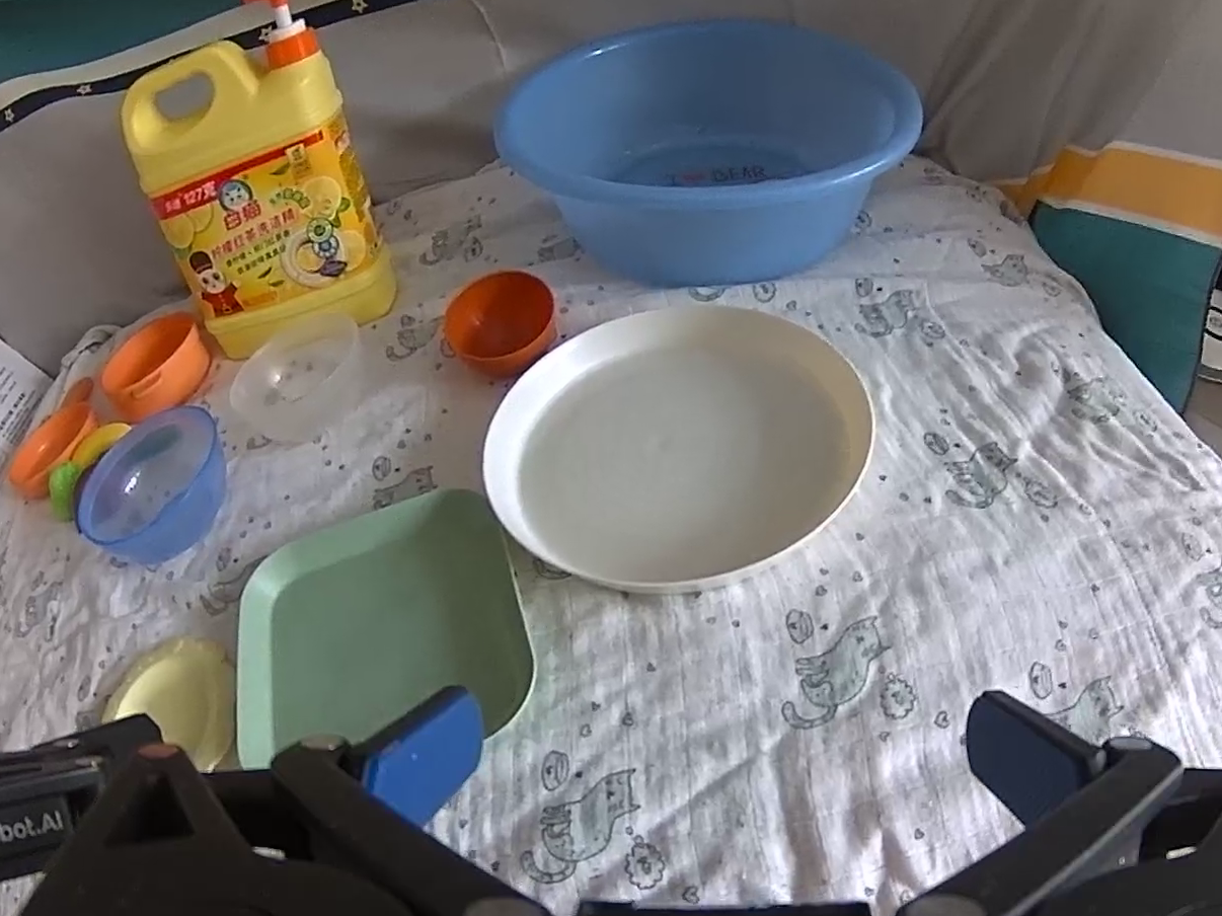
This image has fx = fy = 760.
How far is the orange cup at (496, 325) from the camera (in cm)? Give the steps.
Physical size ≈ 6.6 cm
Edges: (458, 357), (547, 286)
Size in pixels = sqrt((547 - 458)^2 + (357 - 286)^2) = 114 px
Depth = focal length * physical size / size in pixels = 760 * 6.6 / 114 = 44.0 cm
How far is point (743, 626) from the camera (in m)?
0.305
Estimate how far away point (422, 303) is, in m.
0.470
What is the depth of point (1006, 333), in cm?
41.8
